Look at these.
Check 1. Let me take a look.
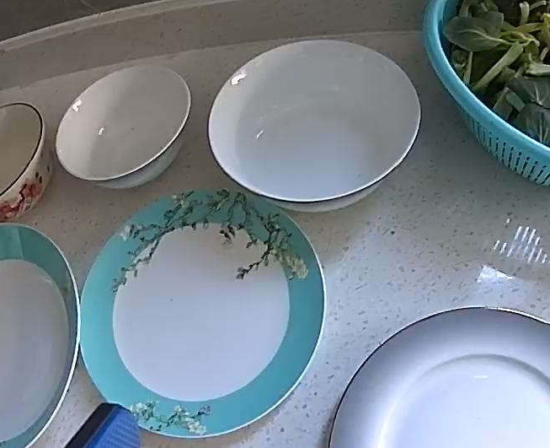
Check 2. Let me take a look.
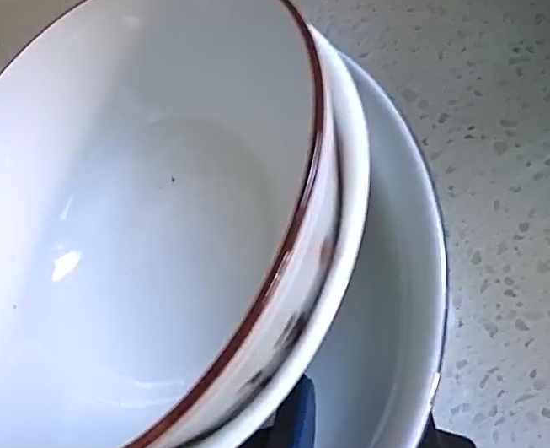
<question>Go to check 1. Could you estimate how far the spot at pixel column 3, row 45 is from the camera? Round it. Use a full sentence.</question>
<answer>The spot at pixel column 3, row 45 is at a depth of 45 cm.</answer>
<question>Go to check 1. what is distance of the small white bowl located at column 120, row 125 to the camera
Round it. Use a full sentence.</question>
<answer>Along the camera's viewing axis, the small white bowl located at column 120, row 125 is 42 cm out.</answer>
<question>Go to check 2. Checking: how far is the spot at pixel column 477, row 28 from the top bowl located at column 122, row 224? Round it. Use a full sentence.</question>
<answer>The real-world distance between the spot at pixel column 477, row 28 and the top bowl located at column 122, row 224 is approximately 13 cm.</answer>
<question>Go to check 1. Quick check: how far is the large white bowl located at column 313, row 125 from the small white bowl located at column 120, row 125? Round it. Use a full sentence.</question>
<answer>The small white bowl located at column 120, row 125 lies at a distance from the large white bowl located at column 313, row 125 of about 16 cm.</answer>
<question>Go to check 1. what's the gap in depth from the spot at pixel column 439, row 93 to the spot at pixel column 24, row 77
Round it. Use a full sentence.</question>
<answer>The spot at pixel column 24, row 77 is farther from the camera than the spot at pixel column 439, row 93 by 8 cm.</answer>
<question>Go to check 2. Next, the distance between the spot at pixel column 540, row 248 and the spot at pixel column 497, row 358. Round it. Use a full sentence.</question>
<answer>The segment joining the spot at pixel column 540, row 248 and the spot at pixel column 497, row 358 has a length of 3 cm.</answer>
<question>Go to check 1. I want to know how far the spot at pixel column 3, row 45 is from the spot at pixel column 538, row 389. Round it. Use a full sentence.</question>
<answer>Going straight from the spot at pixel column 3, row 45 to the spot at pixel column 538, row 389 covers 56 cm.</answer>
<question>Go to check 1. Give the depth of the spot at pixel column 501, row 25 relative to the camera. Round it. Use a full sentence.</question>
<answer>Relative to the camera, the spot at pixel column 501, row 25 sits at a depth of 34 cm.</answer>
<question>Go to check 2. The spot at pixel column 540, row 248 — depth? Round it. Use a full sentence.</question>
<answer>The image puts the spot at pixel column 540, row 248 at a depth of 12 cm.</answer>
